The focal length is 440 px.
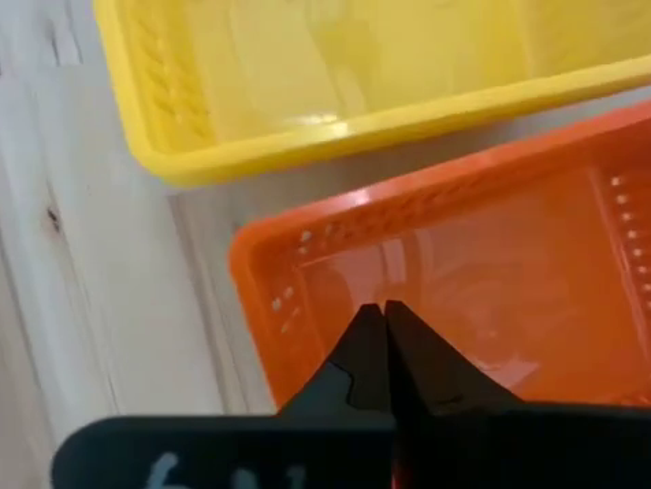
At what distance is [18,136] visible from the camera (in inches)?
8.06

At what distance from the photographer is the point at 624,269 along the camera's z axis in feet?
0.697

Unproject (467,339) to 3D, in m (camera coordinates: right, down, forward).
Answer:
(0.066, 0.044, 0.203)

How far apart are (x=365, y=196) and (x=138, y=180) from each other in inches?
5.53

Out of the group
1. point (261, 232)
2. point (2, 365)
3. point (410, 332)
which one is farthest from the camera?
point (2, 365)

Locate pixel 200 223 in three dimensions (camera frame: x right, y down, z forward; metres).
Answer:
(-0.060, -0.010, 0.213)

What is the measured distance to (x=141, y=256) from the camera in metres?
0.209

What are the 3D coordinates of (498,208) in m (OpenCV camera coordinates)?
(0.082, -0.017, 0.209)

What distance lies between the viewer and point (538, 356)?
0.207 m

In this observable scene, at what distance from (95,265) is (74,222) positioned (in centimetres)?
2.2

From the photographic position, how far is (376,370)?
6.9 cm

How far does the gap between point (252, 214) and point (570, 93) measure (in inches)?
5.70

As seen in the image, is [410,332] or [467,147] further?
[467,147]

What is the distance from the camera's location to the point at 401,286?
0.202 meters

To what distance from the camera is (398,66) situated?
213mm

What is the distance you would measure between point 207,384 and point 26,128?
146 millimetres

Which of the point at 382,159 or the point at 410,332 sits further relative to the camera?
the point at 382,159

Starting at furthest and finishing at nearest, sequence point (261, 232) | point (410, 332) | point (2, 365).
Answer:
point (2, 365), point (261, 232), point (410, 332)

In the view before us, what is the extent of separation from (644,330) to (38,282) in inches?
11.44

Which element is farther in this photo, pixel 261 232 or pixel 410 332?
pixel 261 232

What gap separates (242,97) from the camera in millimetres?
207

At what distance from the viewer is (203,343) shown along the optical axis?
0.211m

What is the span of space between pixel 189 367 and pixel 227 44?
15.3cm
